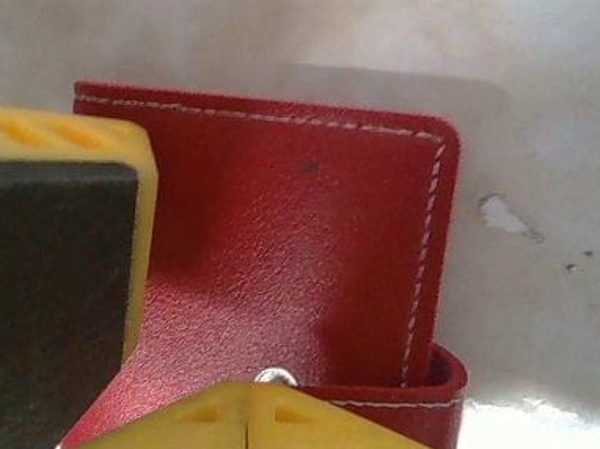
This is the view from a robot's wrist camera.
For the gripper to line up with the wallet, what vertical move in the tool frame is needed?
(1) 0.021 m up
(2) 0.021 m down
1
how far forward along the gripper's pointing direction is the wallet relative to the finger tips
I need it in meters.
0.024 m
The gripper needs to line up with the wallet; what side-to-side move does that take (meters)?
0.009 m to the right
